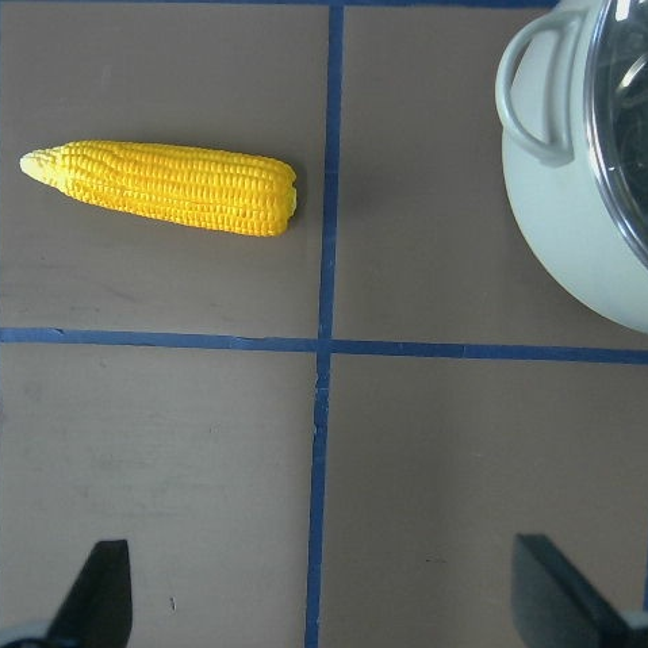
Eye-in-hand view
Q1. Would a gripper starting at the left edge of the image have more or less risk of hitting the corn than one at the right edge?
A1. more

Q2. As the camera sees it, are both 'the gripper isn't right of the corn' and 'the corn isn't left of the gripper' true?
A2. no

